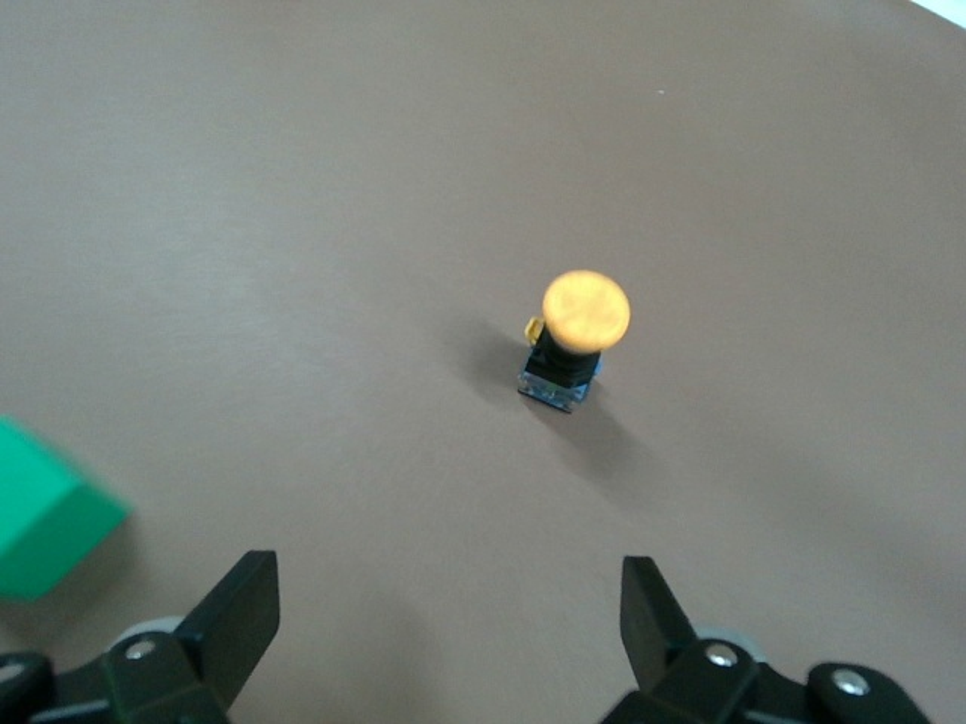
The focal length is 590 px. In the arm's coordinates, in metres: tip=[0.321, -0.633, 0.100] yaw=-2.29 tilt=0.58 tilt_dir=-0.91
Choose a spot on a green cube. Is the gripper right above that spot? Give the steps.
Green cube: at (55, 516)
Spot straight below the gripper: (438, 619)
Gap right in the image ≈ -0.143 m
Gap up in the image ≈ 0.031 m
Image right, in the arm's axes = (cos(yaw), sin(yaw)) = (cos(-2.29), sin(-2.29)) = (-0.659, -0.752)
Image up, in the arm's axes = (-sin(yaw), cos(yaw)) = (0.752, -0.659)
Move = gap right × image right + gap up × image up = -0.143 × (-0.659, -0.752) + 0.031 × (0.752, -0.659) = (0.118, 0.087) m
New position = tip + move = (0.321, -0.633) + (0.118, 0.087) = (0.439, -0.546) m
Length of the move = √(0.118² + 0.087²) = 0.147 m
Lined up (within 0.02 m)? 0.147 ≥ 0.02, so no
